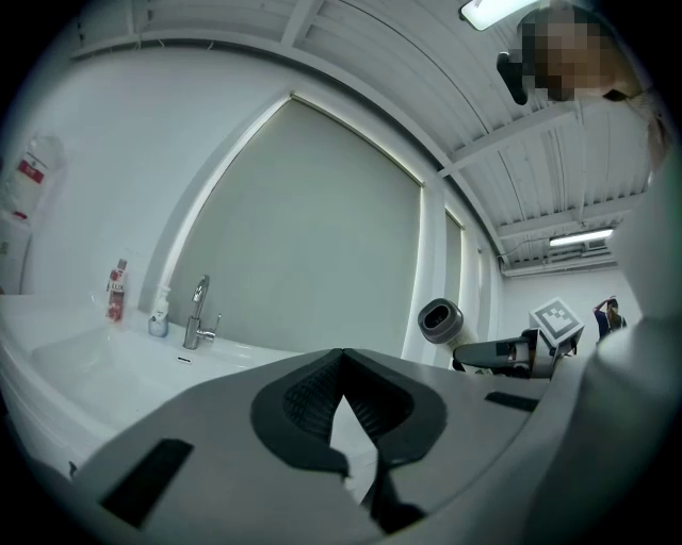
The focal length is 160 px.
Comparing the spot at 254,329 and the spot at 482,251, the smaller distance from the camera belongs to the spot at 254,329.
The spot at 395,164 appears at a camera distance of 138.4 cm.
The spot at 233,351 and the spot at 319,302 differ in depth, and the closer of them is the spot at 233,351.
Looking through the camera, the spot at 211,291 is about 61.4 cm away.
